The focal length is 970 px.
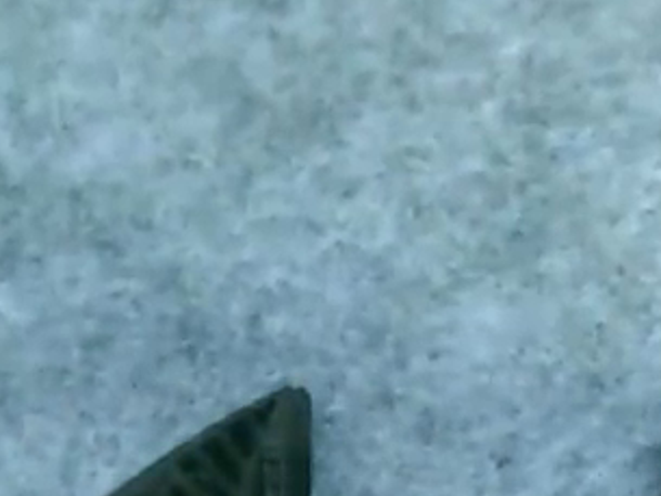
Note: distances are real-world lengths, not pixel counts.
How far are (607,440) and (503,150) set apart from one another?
0.037 meters

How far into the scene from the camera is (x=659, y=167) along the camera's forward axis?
113 millimetres

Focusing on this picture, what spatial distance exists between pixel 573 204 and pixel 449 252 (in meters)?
0.016

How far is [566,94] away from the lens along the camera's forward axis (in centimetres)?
11.3

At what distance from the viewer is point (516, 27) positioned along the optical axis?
11.2 cm

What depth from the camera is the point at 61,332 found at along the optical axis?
11.9cm

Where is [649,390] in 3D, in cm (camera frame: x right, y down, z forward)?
(3.8, 1.7, 11.6)

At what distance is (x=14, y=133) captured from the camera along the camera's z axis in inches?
4.59

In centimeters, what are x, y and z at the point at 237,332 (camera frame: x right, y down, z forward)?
(-1.1, 1.0, 11.8)

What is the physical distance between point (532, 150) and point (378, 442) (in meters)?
0.040

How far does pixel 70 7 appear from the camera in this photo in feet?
0.377

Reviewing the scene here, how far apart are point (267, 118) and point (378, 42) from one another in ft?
0.051

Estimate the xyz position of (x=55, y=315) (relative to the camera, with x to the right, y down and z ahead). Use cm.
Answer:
(-3.3, 0.8, 11.9)

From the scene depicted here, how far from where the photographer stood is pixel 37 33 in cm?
11.5

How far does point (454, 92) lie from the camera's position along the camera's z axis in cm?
11.3

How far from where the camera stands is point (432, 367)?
11.7 centimetres

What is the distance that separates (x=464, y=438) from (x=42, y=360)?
0.170 ft

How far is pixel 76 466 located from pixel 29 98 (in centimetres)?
4.4
